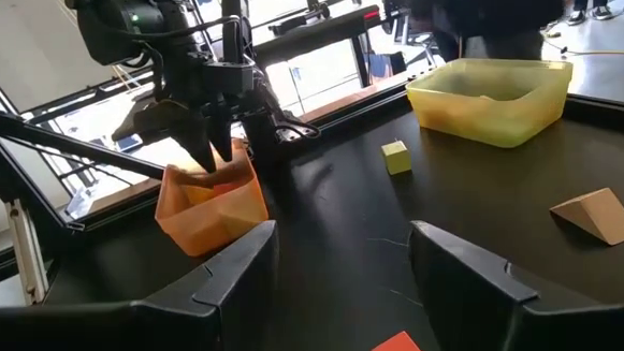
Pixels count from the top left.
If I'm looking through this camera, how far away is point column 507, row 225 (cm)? 32.4 centimeters
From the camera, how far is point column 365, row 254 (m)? 0.348 meters
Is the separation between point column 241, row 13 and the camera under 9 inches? no
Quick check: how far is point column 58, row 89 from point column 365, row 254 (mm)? 3131 millimeters
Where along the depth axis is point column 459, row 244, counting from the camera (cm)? 8.5 centimeters
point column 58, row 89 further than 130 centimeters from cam yes
